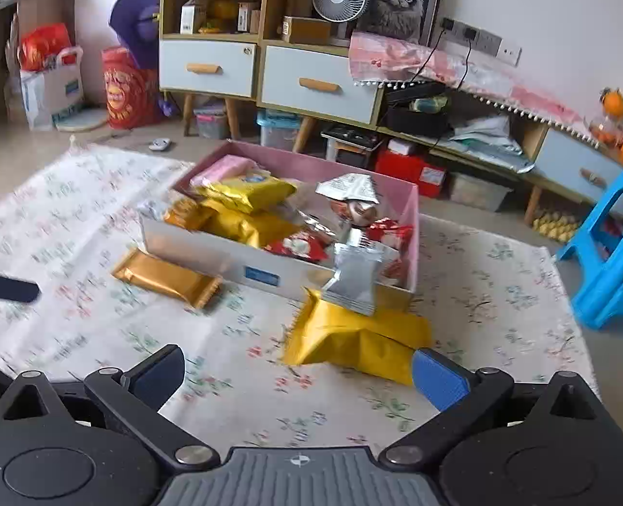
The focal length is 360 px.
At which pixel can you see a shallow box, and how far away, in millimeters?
(213, 256), 303 millimeters

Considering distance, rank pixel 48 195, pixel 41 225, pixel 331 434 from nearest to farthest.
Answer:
1. pixel 331 434
2. pixel 41 225
3. pixel 48 195

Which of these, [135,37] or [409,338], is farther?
[135,37]

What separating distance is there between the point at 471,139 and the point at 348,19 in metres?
0.544

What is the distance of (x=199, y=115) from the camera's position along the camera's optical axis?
48.06 inches

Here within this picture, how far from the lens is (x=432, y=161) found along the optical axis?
110.1 centimetres

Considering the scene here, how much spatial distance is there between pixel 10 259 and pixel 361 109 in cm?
99.5

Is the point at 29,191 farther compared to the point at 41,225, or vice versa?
the point at 29,191

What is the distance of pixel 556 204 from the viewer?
3.712 feet

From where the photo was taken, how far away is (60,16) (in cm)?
119.5

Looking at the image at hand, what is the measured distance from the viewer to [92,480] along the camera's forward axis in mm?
41

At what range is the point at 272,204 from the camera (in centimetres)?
33.9

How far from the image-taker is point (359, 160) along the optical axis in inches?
38.31

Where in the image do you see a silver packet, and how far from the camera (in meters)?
(356, 275), 0.257 meters

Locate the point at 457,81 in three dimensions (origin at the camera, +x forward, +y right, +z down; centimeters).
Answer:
(91.4, 43.1, -50.6)

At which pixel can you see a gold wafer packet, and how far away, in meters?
(167,279), 0.302 meters

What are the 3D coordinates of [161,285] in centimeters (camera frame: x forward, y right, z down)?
(29.7, -13.2, 2.8)

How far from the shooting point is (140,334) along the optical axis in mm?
264

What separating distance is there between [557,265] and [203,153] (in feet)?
4.170

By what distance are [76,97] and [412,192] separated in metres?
1.693

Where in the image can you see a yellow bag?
(358, 340)
